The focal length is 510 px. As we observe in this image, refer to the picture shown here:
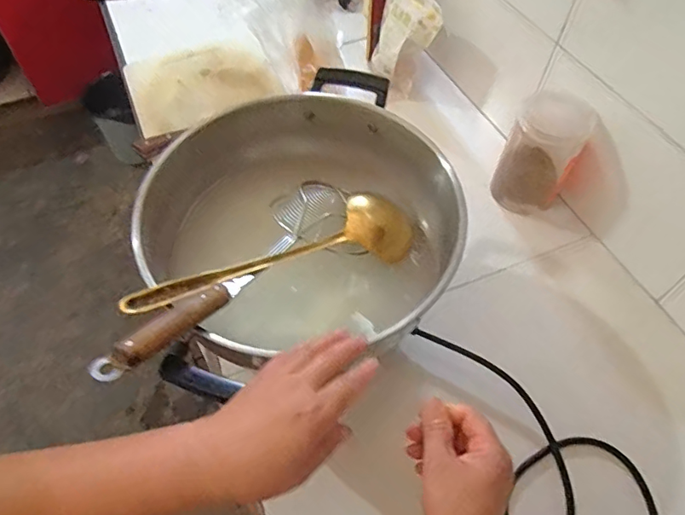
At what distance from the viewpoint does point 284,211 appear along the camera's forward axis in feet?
2.00

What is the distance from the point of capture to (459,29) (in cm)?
100.1

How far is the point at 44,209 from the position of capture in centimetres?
177.6

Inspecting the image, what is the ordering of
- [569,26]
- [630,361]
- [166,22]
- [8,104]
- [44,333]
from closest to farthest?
[569,26]
[630,361]
[166,22]
[44,333]
[8,104]

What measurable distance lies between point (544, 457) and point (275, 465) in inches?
15.95

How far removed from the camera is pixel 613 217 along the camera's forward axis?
77.7cm

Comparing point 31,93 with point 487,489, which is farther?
point 31,93

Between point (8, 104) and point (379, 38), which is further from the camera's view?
point (8, 104)

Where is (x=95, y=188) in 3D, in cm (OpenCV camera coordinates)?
(-90.8, -25.4, 179.8)

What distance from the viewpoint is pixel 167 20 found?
3.805 feet

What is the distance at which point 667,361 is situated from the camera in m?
0.77

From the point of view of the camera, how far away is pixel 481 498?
0.38 m

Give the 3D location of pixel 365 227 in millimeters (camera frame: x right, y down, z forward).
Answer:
(25, -37, 598)

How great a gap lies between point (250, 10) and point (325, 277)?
56.5cm

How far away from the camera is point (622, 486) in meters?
0.61

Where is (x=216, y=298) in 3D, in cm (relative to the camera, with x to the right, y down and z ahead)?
(-11.7, 3.6, 46.7)

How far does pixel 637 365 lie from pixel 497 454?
1.643 ft

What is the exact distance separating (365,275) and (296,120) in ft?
0.73

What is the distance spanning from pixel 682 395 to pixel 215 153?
27.81 inches

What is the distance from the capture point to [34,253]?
5.541 ft

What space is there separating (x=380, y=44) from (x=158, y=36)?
21.97 inches

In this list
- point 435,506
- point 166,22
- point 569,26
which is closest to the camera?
point 435,506

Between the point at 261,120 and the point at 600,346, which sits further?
the point at 600,346
